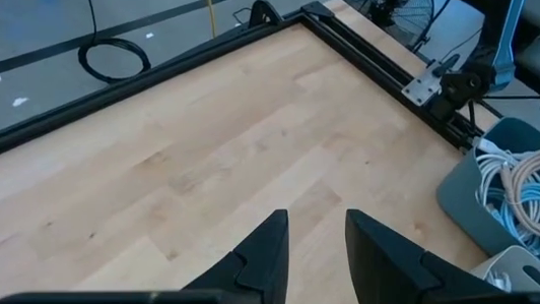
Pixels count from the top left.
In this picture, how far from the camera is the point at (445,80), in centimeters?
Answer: Roughly 60.9 cm
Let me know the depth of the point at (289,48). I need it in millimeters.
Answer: Roughly 700 mm
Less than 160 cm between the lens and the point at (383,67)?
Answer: Yep
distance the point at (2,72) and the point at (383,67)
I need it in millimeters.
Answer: Roughly 1655 mm
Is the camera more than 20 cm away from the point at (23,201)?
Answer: Yep
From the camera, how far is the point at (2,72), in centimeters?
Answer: Roughly 151.7 cm
